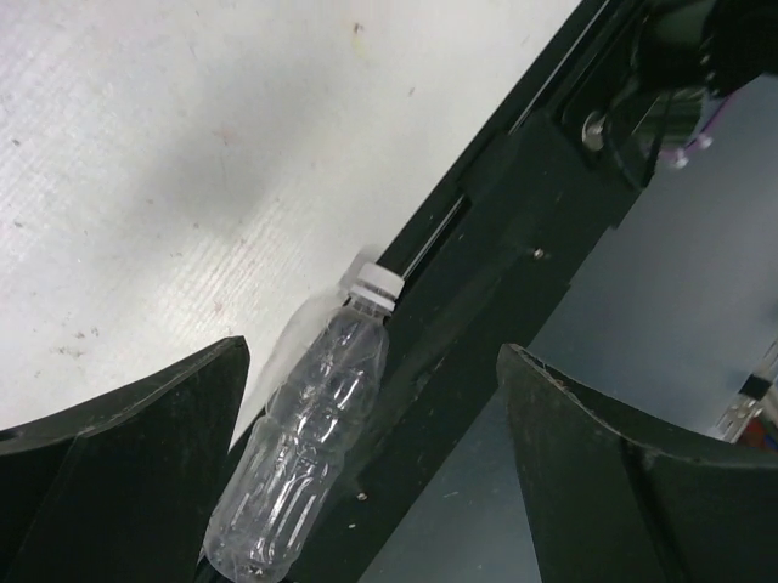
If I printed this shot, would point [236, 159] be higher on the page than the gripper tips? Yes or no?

yes

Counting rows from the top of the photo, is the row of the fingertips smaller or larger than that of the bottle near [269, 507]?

smaller

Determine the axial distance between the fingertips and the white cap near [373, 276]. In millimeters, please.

123

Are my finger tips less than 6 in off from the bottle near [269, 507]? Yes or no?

no

